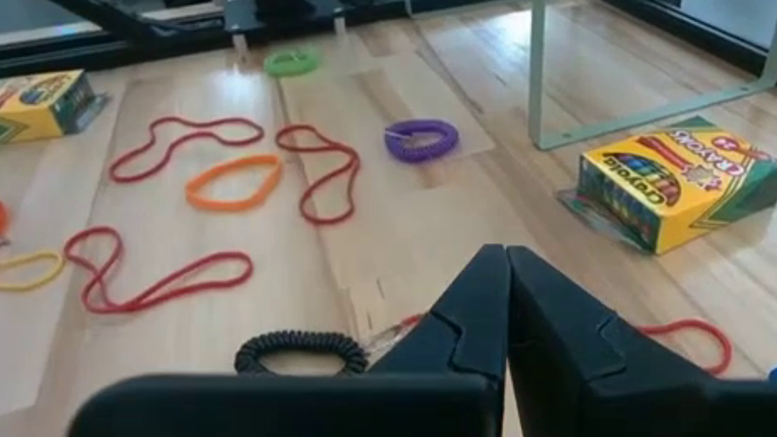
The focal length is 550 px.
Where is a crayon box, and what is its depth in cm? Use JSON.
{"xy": [680, 182], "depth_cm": 30.8}
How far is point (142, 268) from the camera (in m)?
0.308
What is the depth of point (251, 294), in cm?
28.8
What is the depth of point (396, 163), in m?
0.385
